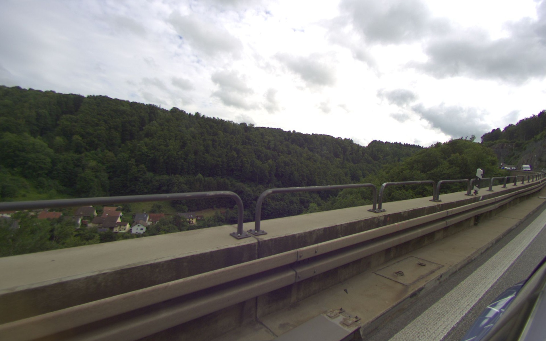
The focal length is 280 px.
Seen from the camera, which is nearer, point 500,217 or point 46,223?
point 500,217

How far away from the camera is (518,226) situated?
7329 mm

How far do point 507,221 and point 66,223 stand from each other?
18544 mm

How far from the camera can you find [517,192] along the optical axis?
977cm

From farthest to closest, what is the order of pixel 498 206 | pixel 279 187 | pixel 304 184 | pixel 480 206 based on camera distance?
pixel 498 206 → pixel 480 206 → pixel 304 184 → pixel 279 187

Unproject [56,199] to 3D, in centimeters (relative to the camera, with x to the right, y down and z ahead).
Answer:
(-124, 18, 164)

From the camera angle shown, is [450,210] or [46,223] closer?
[450,210]

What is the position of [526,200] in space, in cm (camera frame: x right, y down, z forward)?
(1119, 140, 1227)

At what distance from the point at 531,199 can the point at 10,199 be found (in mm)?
17504

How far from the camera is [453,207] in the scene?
17.3 ft

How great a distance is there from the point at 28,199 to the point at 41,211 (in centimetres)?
1406

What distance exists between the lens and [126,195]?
1.88m

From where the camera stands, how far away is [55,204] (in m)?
1.65

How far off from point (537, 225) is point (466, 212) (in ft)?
10.9

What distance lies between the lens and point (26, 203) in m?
1.55

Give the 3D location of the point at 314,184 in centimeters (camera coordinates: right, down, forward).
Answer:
(49, 19, 313)

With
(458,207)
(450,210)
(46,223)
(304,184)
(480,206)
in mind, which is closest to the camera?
(304,184)

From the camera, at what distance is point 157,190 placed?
1.97m

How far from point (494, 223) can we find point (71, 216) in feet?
59.5

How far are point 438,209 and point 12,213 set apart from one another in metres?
14.9

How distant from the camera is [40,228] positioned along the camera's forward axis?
13.6 m

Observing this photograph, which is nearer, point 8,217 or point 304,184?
point 304,184

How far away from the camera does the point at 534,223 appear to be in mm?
7819
